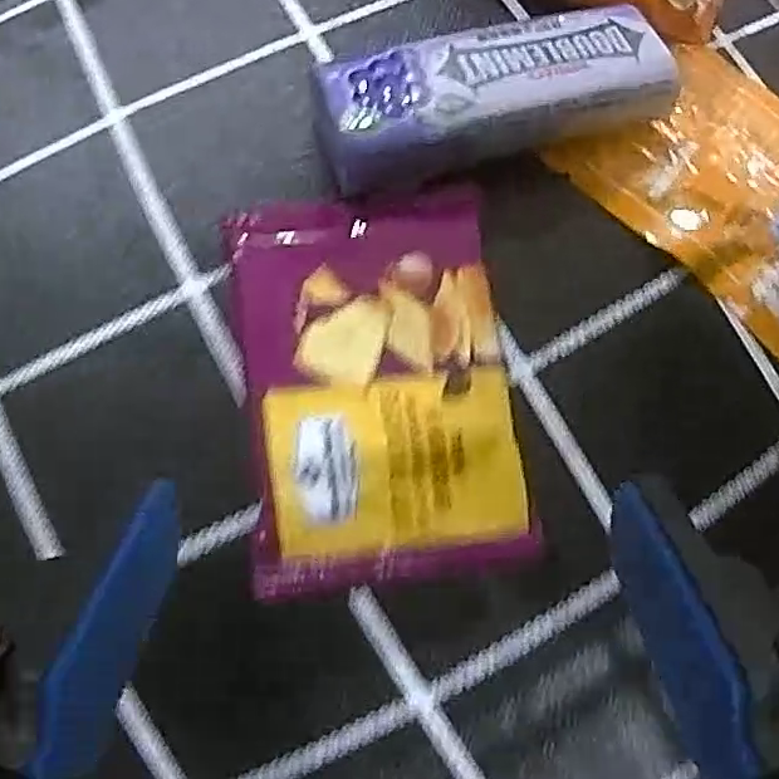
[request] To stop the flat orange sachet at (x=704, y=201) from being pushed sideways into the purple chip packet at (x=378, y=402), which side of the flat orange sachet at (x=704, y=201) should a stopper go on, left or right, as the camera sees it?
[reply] left
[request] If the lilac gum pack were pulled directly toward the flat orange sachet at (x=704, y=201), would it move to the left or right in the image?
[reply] right
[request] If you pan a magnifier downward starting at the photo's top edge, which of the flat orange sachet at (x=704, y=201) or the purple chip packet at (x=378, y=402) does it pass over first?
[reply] the flat orange sachet
